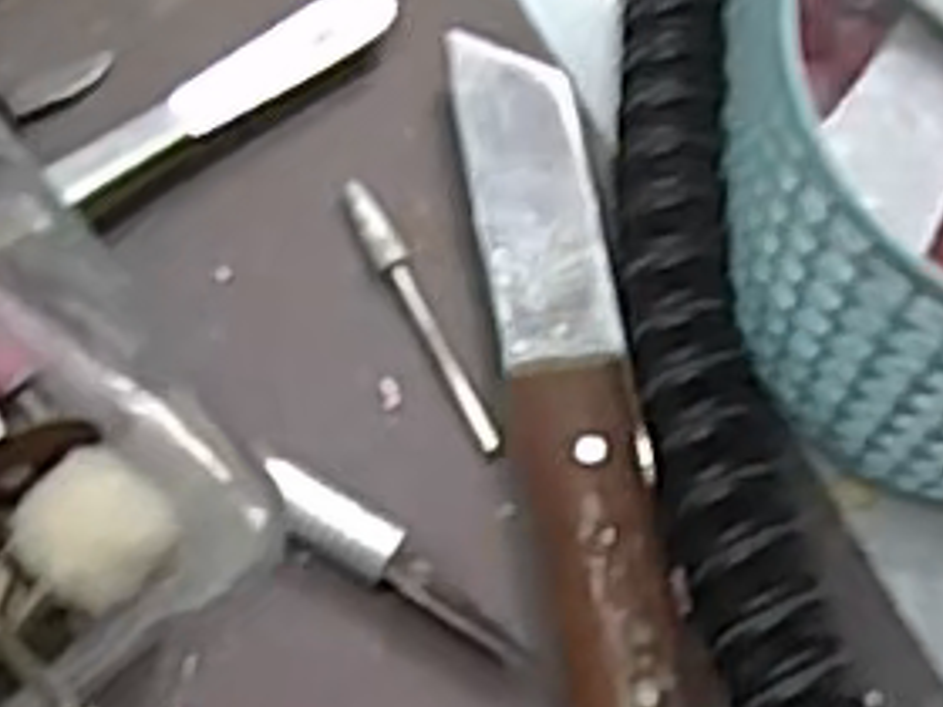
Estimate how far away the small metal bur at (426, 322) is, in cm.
27.1
